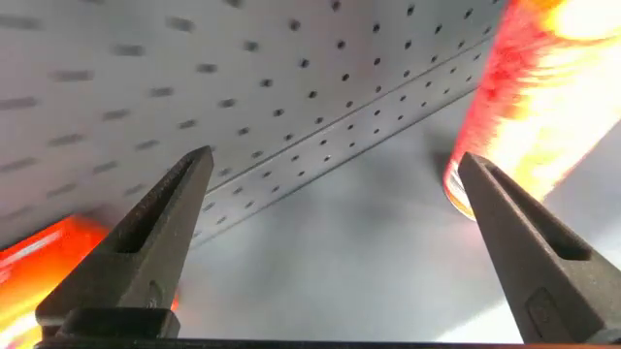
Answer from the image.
Query: Is pixel x=401, y=93 at less than 47 centimetres from the camera?
Result: Yes.
Query: closer to camera: pixel x=450, y=178 or pixel x=88, y=127? Tell me briefly.
Result: The closer one is pixel x=88, y=127.
Query: How far does the camera sit from pixel x=188, y=308 (centimeters)? No need to be exact. Tell me briefly.
Result: I'd say 24 centimetres.
Query: Camera-wise, pixel x=409, y=227 or pixel x=110, y=252, which is closer? Tell me briefly.
Result: Pixel x=110, y=252 sits closer.
Query: Distance between pixel x=450, y=178 and pixel x=188, y=308 please
(in centimeters) No need to be exact. Tell me briefly.
Result: Approximately 22 centimetres.
Query: Find the real distance, not the image one, between pixel x=184, y=202 and pixel x=88, y=127. (in centimeters) No need to be exact. Tell me briefly.
Result: About 8 centimetres apart.
Query: Find the distance between pixel x=184, y=202 and the camera. (in centimeters) No need to be exact. Tell me briefly.
Result: The depth is 10 centimetres.
